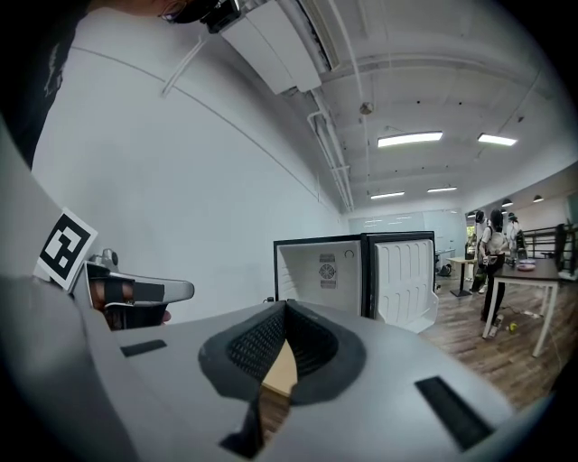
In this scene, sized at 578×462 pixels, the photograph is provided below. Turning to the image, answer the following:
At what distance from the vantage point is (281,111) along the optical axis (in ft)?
4.907

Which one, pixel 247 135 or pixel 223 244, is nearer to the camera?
pixel 223 244

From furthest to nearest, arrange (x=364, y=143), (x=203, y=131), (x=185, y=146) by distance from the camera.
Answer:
(x=364, y=143), (x=203, y=131), (x=185, y=146)

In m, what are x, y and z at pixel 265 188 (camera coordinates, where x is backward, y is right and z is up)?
(-1.113, -0.195, 0.363)

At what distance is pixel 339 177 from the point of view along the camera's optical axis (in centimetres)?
271.3

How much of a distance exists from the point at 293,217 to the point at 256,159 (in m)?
0.741

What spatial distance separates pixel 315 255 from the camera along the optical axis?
73.6 cm

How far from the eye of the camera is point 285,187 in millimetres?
1431

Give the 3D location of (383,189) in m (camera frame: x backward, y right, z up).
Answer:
(-3.831, 3.069, 1.341)

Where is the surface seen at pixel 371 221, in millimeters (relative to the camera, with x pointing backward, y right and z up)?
(-4231, 2811, 325)

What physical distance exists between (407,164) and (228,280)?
463.3 cm

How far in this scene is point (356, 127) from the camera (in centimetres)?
214.9

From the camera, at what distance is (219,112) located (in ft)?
2.276

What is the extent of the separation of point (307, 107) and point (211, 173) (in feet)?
6.876

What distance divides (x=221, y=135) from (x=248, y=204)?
499 mm

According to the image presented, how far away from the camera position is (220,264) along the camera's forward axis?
688mm

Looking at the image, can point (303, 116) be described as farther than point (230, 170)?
Yes

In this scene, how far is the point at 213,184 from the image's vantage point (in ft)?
2.249

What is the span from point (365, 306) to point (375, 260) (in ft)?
0.522

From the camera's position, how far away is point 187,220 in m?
0.549

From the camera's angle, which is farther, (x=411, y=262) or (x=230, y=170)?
(x=230, y=170)

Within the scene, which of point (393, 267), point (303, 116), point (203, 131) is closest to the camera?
point (393, 267)

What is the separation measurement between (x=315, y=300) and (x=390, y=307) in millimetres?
407
